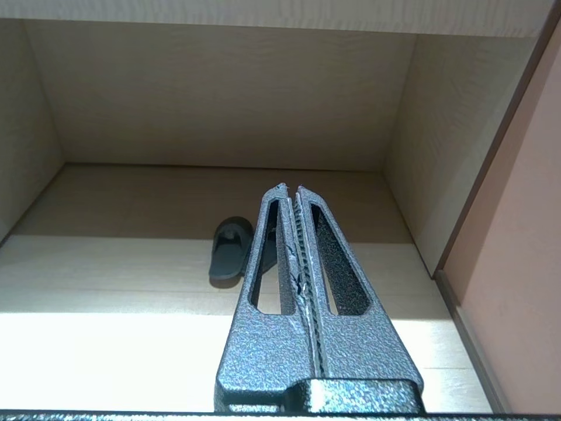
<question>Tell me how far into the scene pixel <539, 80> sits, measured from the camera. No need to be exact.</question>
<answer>648 mm</answer>
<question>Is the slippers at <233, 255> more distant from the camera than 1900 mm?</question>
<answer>No</answer>
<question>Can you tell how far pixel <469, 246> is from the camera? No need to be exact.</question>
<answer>848 mm</answer>
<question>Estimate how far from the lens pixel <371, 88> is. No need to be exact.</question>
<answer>1216 mm</answer>
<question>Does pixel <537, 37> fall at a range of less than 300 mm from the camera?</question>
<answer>No</answer>
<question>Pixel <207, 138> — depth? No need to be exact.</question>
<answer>1290 mm</answer>
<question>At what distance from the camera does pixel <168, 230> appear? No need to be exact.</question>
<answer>1079 mm</answer>
